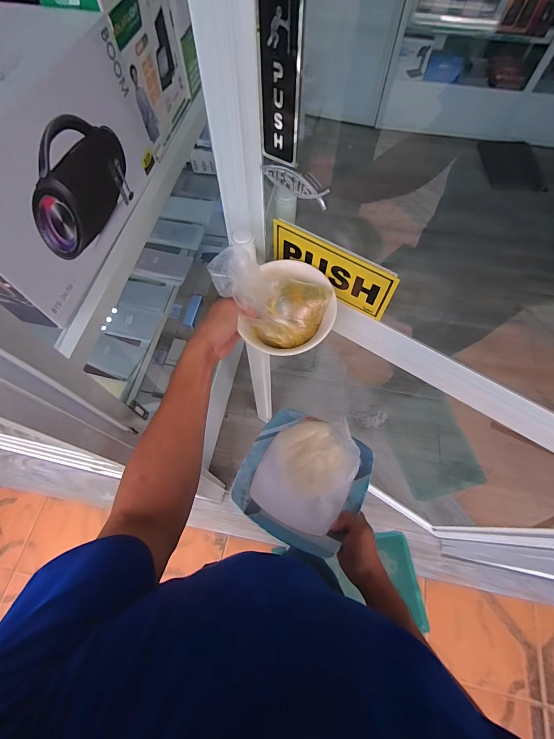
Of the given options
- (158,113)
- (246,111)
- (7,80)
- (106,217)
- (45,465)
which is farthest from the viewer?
(45,465)

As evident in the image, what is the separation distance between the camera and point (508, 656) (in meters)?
1.121

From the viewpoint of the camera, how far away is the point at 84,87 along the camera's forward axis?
1.571 ft

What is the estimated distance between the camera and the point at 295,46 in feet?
0.966

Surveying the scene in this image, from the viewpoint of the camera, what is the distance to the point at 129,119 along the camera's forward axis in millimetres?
565

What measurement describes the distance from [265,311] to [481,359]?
61.41 inches

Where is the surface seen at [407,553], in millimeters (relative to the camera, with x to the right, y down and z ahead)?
(505, 713, 1264)

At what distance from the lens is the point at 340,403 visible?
5.104 ft

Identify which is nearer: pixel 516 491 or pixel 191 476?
pixel 191 476

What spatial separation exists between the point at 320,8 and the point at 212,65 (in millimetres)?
2302

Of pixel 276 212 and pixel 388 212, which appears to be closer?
pixel 276 212

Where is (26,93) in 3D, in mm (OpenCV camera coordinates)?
(-329, -363, 427)

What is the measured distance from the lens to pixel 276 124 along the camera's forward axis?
35.9 centimetres

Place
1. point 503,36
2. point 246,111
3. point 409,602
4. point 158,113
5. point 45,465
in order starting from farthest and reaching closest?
point 503,36 → point 45,465 → point 409,602 → point 158,113 → point 246,111

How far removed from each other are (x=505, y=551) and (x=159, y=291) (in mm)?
1404

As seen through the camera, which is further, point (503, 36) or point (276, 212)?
point (503, 36)

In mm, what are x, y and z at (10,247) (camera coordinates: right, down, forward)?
(-477, -217, 582)

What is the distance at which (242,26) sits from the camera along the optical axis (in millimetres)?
301

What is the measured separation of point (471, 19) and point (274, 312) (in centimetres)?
240.6

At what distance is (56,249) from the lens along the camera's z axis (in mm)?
462

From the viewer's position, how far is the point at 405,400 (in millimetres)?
1537

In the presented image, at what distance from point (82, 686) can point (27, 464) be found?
1563 millimetres

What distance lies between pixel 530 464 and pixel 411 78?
2.279 m
